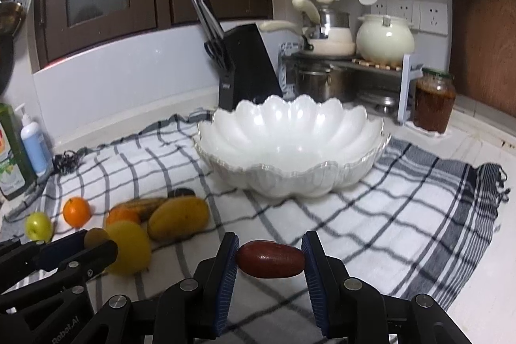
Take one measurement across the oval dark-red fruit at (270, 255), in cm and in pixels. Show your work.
Real size ≈ 1.9 cm
Edge pixels: (270, 240), (270, 279)
Size in the image = 279 - 240 = 39 px
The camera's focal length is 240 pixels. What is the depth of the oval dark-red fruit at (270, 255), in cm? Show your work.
Distance = focal length · real size / size in the image = 240 · 1.9 / 39 = 11.7 cm
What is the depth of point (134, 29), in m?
0.514
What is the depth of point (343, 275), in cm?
8.1
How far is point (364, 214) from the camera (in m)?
0.274
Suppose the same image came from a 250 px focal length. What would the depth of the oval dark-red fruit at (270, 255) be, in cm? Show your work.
Distance = focal length · real size / size in the image = 250 · 1.9 / 39 = 12.2 cm
